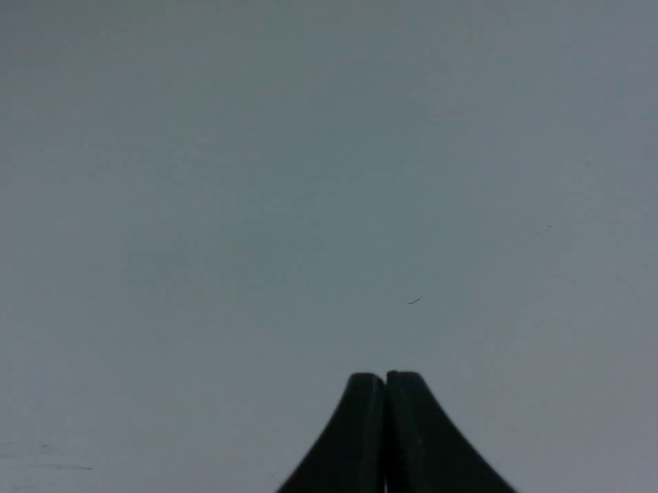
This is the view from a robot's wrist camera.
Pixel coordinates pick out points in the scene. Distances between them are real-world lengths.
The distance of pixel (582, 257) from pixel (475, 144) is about 0.09 meters.
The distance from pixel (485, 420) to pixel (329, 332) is 0.11 meters.
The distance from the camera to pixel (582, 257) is 0.36 meters.
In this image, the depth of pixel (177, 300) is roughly 0.40 meters.
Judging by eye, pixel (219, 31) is 0.40 meters from the camera.
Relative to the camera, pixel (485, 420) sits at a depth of 0.37 meters.
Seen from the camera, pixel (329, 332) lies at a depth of 0.38 meters.
